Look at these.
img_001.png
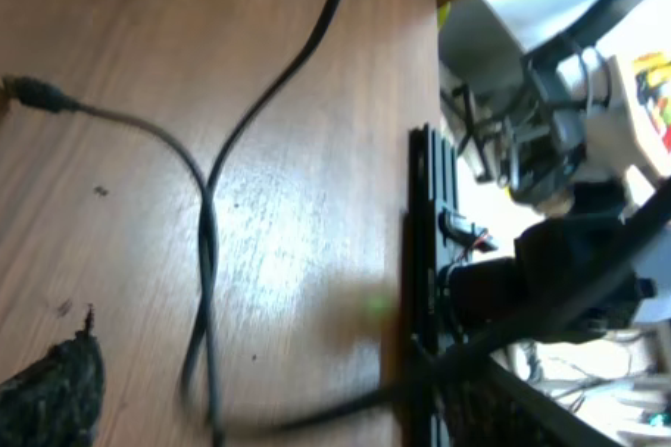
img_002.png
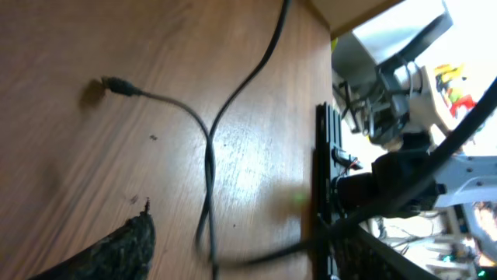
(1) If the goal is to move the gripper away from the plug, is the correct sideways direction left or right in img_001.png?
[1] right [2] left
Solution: 1
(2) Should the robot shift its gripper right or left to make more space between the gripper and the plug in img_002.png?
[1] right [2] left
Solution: 1
